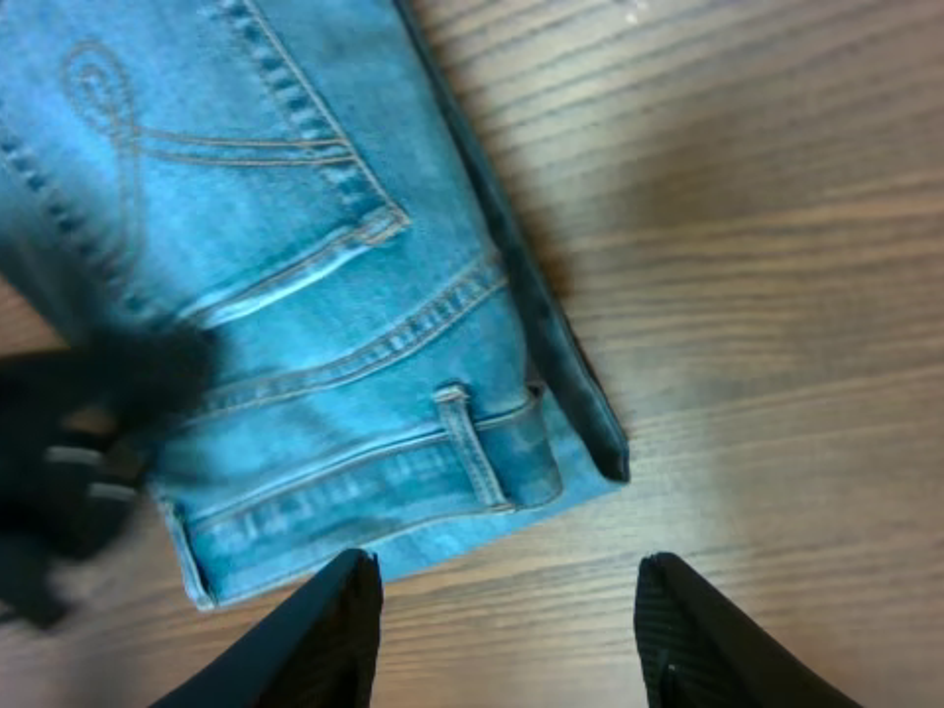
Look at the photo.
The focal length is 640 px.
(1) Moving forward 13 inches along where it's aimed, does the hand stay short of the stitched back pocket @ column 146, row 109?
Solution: no
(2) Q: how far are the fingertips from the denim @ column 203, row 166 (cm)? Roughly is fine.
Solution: Close to 20 centimetres.
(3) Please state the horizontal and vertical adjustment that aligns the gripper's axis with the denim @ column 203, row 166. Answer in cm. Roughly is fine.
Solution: The alignment correction needed for the denim @ column 203, row 166 in the gripper's frame is 11 centimetres to the left and 4 centimetres up.
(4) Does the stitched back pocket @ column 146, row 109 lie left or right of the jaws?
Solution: Left, that's it.
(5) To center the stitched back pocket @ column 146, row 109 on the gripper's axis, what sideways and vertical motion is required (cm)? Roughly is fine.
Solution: Shift 13 centimetres to the left and 6 centimetres up.
